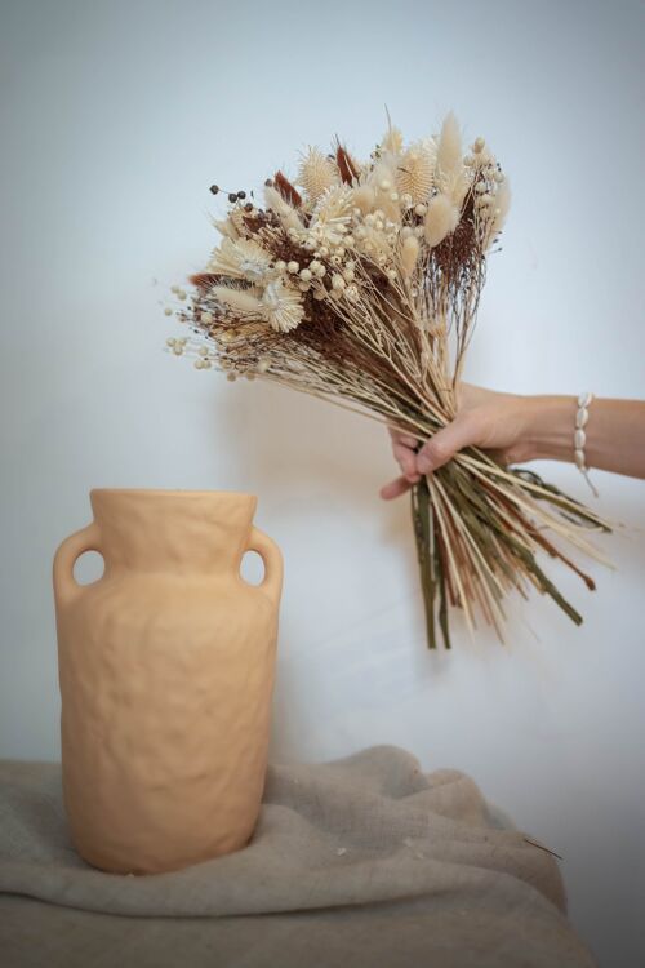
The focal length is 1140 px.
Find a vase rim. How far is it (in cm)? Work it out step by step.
Location: (172, 492)
Edge pixels: (90, 489), (256, 496)
Span in the image = sqrt((256 - 90)^2 + (496 - 489)^2) = 166 px
True span: about 12.7 cm
Depth = focal length * true span / span in the image = 1140 * 12.7 / 166 = 87.2 cm
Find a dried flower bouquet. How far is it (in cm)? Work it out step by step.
Location: (387, 341)
Edge pixels: (302, 155), (573, 620)
Span in the image = sqrt((573 - 302)^2 + (620 - 155)^2) = 538 px
True span: about 47.5 cm
Depth = focal length * true span / span in the image = 1140 * 47.5 / 538 = 100.7 cm
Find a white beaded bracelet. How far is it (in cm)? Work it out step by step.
Location: (582, 436)
Edge pixels: (581, 394), (596, 496)
Span in the image = sqrt((596 - 581)^2 + (496 - 394)^2) = 103 px
True span: about 9.4 cm
Depth = focal length * true span / span in the image = 1140 * 9.4 / 103 = 104.0 cm
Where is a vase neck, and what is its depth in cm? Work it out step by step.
Location: (173, 529)
Edge pixels: (98, 528), (249, 531)
Span in the image = sqrt((249 - 98)^2 + (531 - 528)^2) = 151 px
True span: about 11.6 cm
Depth = focal length * true span / span in the image = 1140 * 11.6 / 151 = 87.6 cm
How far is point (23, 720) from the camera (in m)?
1.235
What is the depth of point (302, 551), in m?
1.223
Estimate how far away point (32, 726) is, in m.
1.233
